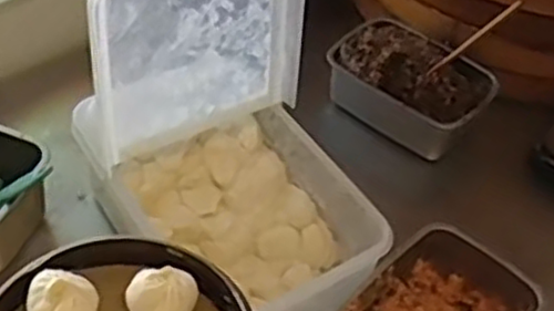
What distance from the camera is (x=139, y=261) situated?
542mm

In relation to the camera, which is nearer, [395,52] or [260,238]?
[260,238]

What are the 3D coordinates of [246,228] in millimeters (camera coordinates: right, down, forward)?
(-30, 72, 778)

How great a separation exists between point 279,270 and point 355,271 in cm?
8.9

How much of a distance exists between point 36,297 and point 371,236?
0.327 m

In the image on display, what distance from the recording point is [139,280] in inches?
20.45

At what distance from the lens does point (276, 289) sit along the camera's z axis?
2.416ft

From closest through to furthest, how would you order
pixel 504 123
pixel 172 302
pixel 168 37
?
pixel 172 302 → pixel 168 37 → pixel 504 123

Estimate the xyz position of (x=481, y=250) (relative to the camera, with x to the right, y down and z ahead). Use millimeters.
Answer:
(194, 90, 743)

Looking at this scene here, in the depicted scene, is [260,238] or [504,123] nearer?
[260,238]

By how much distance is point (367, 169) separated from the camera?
3.189 ft

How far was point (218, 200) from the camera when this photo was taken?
788mm

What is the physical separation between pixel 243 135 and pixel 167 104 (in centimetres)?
13.0

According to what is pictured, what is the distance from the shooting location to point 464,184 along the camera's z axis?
2.964ft

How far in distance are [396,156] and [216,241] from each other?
292mm

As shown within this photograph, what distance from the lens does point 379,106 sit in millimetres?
905

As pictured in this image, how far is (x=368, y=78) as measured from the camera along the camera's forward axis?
906 mm

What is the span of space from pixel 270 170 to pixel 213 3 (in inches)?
8.24

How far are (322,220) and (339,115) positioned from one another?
0.722ft

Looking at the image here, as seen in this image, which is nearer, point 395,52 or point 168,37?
point 168,37

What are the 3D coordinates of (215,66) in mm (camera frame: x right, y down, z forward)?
(-58, -84, 737)

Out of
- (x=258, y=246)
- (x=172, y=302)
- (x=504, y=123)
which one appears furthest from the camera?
(x=504, y=123)

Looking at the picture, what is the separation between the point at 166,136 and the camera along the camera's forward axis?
2.463ft
